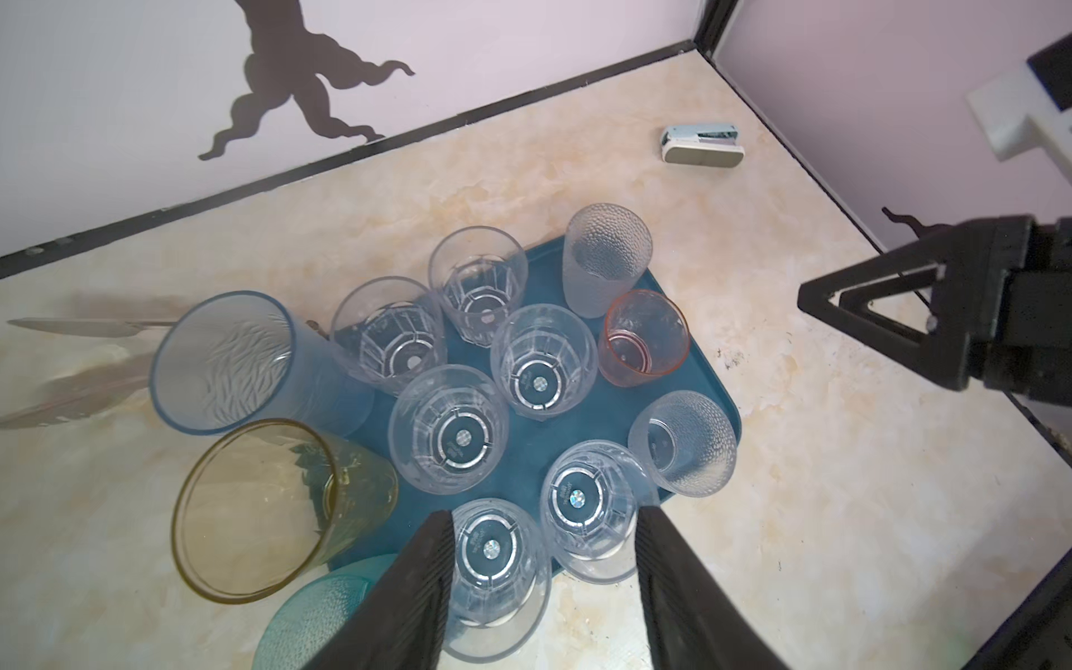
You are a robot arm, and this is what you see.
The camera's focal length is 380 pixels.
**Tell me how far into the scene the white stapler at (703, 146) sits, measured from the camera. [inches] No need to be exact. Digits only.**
19

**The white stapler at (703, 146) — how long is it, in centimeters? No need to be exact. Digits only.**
10

